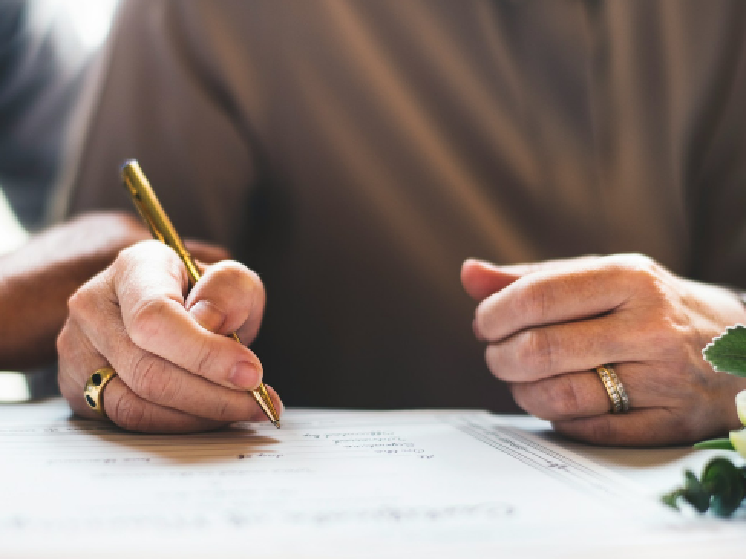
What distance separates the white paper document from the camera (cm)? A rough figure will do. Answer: 33 cm
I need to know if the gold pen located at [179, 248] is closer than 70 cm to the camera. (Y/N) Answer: Y
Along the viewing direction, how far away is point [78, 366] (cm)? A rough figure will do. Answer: 43 cm
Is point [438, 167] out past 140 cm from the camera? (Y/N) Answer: N
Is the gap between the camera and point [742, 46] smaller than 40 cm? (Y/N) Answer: N
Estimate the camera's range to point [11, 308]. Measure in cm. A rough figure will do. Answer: 51 cm
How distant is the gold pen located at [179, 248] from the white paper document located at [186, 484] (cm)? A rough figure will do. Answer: 14 cm
